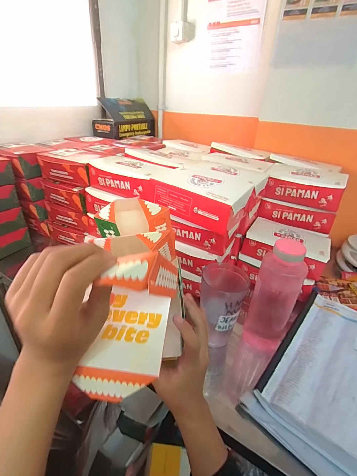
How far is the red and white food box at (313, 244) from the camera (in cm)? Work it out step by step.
Opposite edges: (247, 230), (329, 260)
True size ≈ 20.5 cm
Apparent size = √((329 - 247)² + (260 - 230)²) = 87 px
Focal length ≈ 250 px
Depth = focal length · true size / apparent size = 250 · 20.5 / 87 = 58.9 cm
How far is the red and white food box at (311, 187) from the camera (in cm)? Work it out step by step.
Opposite edges: (268, 179), (343, 193)
True size ≈ 18.9 cm
Apparent size = √((343 - 268)² + (193 - 179)²) = 76 px
Depth = focal length · true size / apparent size = 250 · 18.9 / 76 = 62.2 cm
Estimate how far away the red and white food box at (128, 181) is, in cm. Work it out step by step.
Opposite edges: (88, 165), (169, 169)
True size ≈ 18.7 cm
Apparent size = √((169 - 88)² + (169 - 165)²) = 81 px
Depth = focal length · true size / apparent size = 250 · 18.7 / 81 = 57.7 cm
